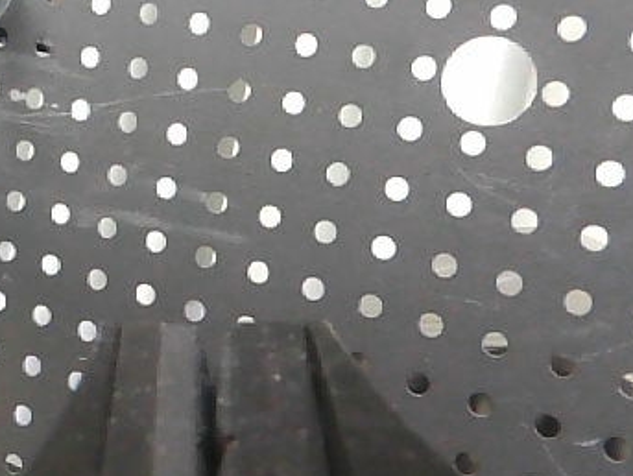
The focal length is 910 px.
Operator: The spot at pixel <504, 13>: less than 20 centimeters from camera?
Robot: no
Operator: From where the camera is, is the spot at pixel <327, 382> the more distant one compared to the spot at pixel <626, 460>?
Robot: no
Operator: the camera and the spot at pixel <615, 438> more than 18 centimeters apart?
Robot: yes
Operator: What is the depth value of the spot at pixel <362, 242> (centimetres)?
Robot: 25.4 centimeters
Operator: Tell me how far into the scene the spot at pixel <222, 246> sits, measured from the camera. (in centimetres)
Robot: 26.5 centimeters
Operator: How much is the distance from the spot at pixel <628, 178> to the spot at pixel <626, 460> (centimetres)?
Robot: 6.9 centimeters
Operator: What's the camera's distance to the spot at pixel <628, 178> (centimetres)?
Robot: 23.4 centimeters
